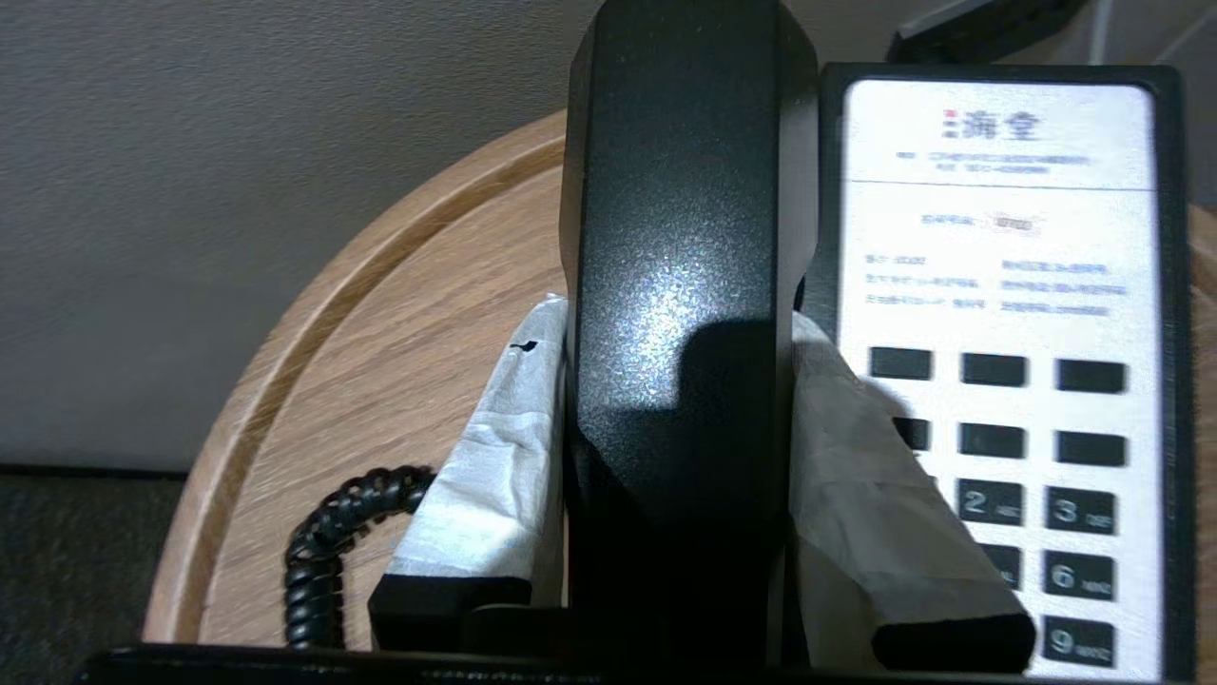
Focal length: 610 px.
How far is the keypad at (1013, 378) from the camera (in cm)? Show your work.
Physical span ≈ 6.7 cm
Edge pixels: (871, 379), (1162, 377)
Span in the image = √((1162 − 871)² + (379 − 377)²) = 291 px
Distance = focal length × physical span ÷ span in the image = 610 × 6.7 ÷ 291 = 14.0 cm
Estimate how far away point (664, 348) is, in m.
0.089
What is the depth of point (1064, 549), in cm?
14.3
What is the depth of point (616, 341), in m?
0.091
